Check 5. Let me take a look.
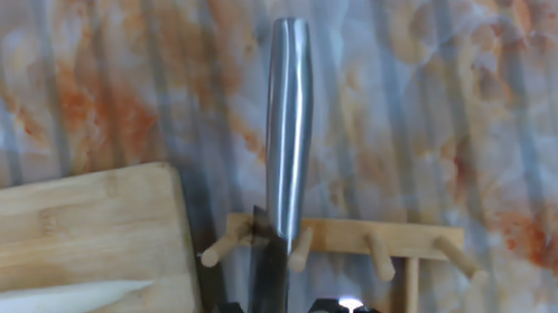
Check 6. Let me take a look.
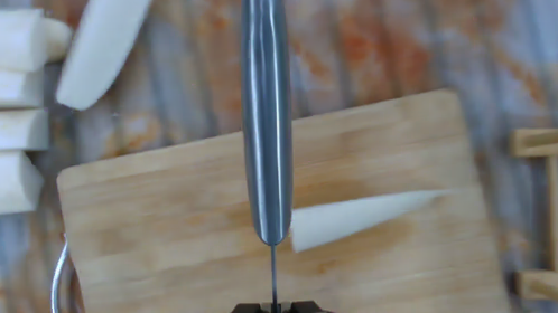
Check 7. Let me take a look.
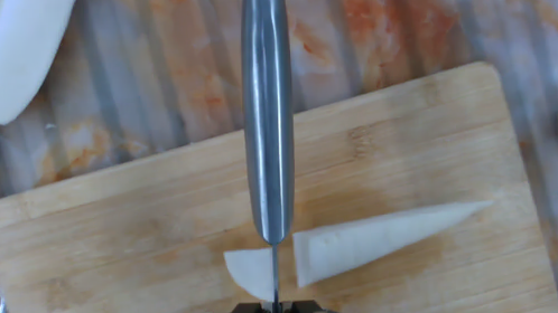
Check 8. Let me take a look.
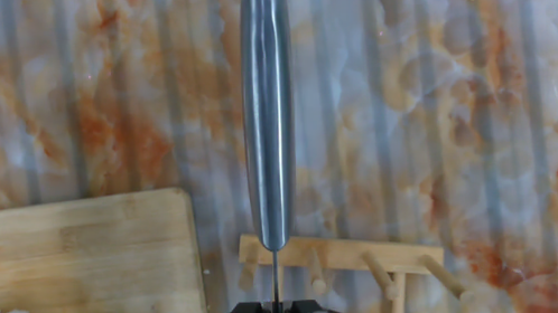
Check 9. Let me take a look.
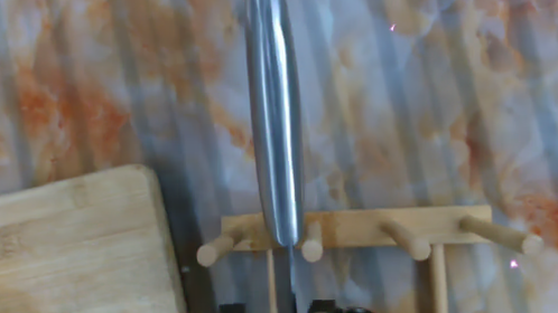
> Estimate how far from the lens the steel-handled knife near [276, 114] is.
Approx. 21.1 cm
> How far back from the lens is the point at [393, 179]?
Approx. 31.0 cm
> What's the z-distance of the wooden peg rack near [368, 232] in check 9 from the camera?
Approx. 29.6 cm
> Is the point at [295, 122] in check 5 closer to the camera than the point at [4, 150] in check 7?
Yes
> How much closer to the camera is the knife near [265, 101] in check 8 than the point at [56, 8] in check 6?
28.6 cm
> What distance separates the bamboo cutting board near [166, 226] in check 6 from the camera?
Approx. 41.2 cm
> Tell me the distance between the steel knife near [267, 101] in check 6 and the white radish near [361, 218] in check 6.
Approx. 24.3 cm
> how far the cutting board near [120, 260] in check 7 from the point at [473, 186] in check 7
Approx. 22.8 cm
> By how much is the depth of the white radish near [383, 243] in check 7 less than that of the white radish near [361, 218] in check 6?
8.6 cm
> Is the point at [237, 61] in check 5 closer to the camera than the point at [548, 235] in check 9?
No
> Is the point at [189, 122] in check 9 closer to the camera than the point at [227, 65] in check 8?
Yes
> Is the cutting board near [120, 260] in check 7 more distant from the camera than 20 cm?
Yes
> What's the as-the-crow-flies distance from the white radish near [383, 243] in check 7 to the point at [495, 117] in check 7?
Approx. 10.7 cm
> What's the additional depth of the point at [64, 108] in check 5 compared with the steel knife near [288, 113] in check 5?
Approx. 11.1 cm
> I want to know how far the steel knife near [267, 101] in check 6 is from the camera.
Approx. 16.1 cm
